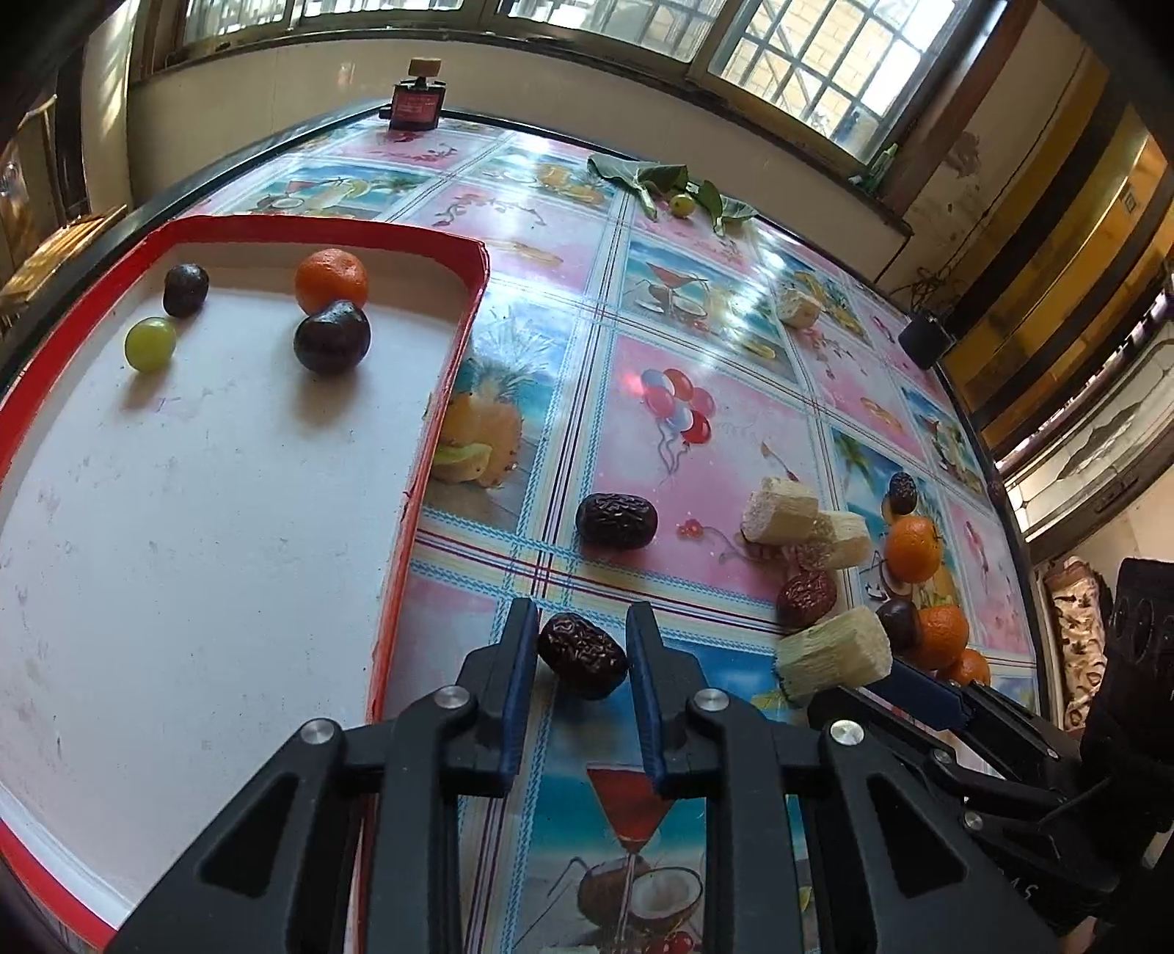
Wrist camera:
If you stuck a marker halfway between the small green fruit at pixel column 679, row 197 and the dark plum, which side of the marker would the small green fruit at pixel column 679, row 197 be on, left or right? Right.
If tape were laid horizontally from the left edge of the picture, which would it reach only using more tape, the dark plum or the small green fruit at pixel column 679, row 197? The small green fruit.
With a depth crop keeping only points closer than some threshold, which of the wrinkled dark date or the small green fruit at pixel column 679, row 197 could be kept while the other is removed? The wrinkled dark date.
